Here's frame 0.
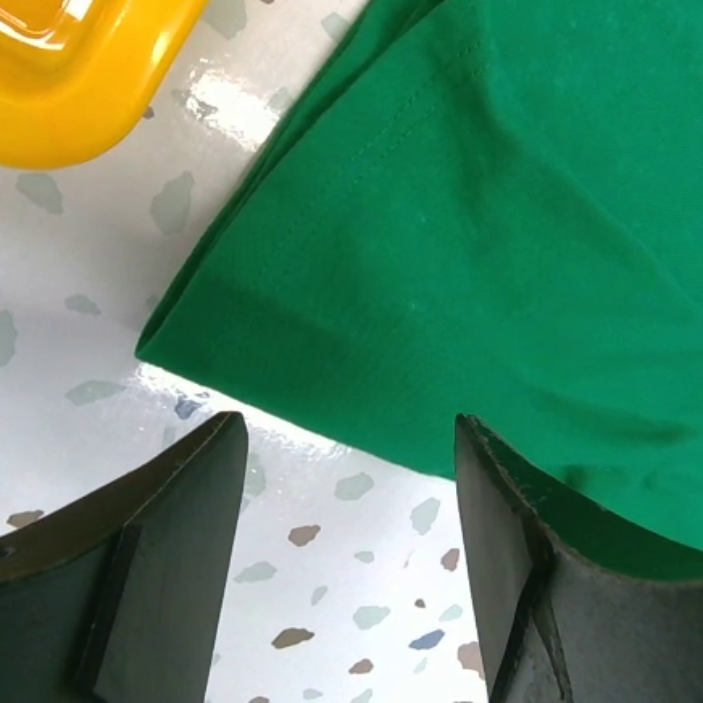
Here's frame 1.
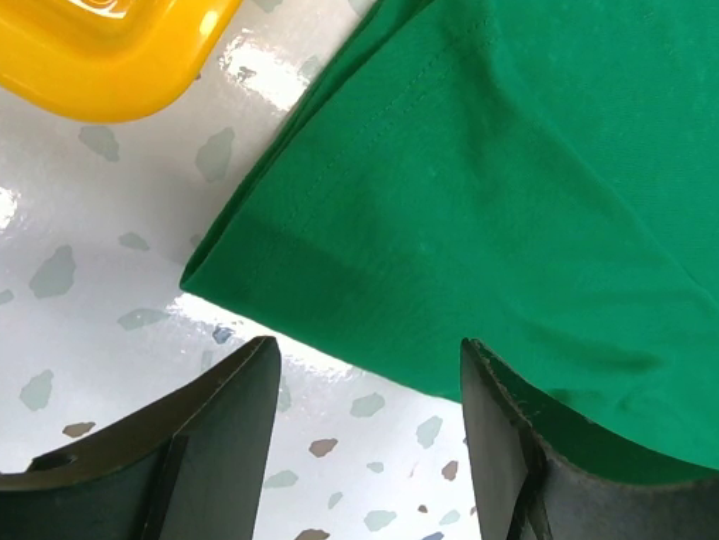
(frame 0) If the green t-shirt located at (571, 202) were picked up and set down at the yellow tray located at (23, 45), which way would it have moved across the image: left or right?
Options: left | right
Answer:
left
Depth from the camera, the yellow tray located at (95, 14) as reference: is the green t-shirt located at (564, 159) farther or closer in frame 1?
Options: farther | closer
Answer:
farther
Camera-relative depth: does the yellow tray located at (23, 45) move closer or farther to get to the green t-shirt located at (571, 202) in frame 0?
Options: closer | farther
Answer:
farther
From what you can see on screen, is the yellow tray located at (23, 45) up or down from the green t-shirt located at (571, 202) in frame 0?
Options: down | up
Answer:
up
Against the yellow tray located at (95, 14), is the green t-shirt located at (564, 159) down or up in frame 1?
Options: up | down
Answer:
down
